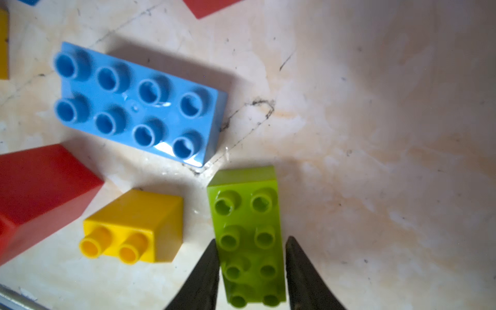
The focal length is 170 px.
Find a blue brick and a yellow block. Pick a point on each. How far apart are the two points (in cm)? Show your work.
Blue brick: pixel (123, 101), depth ≈ 7.1 cm
Yellow block: pixel (133, 230), depth ≈ 7.3 cm
Difference in the image plane ≈ 5.0 cm
Depth difference = 7.3 - 7.1 = 0.2 cm
Total distance = √(difference in the image plane² + depth difference²) = √(5.0² + 0.2²) = 5.0 cm
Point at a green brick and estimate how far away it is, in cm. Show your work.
Location: (241, 191)
Edges: (216, 241), (281, 235)
Span in pixels = √((281 - 216)² + (241 - 235)²) = 65 px
Physical span ≈ 3.0 cm
Distance from the camera = focal length · physical span / span in pixels = 170 · 3.0 / 65 = 7.8 cm
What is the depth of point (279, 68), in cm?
8.2
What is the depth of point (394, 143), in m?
0.086
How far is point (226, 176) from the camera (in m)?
0.085
